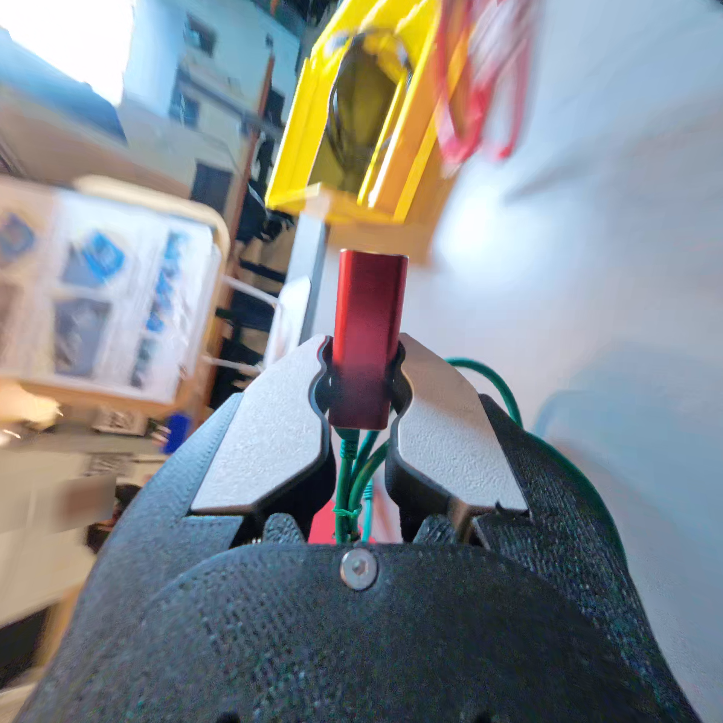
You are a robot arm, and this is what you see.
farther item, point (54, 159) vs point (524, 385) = Point (54, 159).
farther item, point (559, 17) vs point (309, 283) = Point (309, 283).
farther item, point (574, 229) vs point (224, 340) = Point (224, 340).
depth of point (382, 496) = 27.7 centimeters.
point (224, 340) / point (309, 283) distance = 132.5 centimeters.
